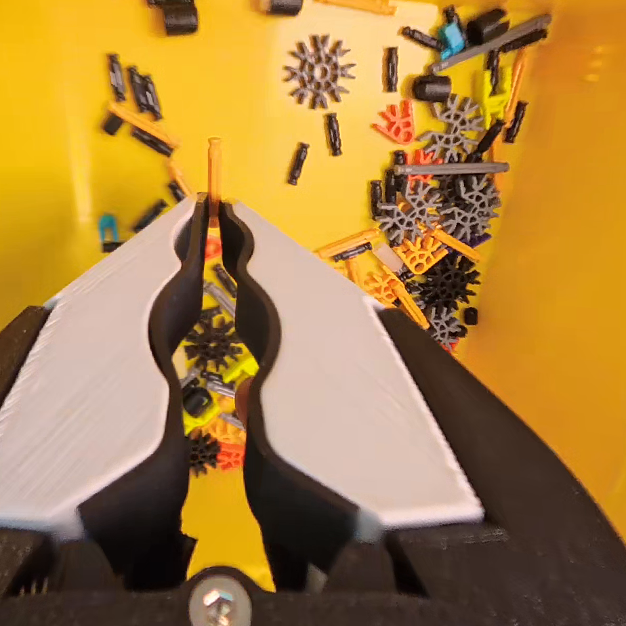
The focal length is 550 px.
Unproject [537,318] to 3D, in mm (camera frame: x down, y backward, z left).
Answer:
(0, -206, -74)

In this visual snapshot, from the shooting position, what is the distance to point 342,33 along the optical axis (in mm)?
168

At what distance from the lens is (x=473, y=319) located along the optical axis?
0.756ft

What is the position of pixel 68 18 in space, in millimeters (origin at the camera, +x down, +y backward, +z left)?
(-87, -143, 73)

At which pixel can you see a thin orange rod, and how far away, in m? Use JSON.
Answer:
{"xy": [214, 167], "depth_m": 0.141}

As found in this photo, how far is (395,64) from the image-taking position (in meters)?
0.174

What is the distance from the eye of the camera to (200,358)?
0.205 meters

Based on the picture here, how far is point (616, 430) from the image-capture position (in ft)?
0.593

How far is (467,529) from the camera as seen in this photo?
0.070 m

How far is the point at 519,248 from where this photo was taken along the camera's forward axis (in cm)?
20.9

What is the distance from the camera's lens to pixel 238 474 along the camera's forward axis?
23.1 centimetres
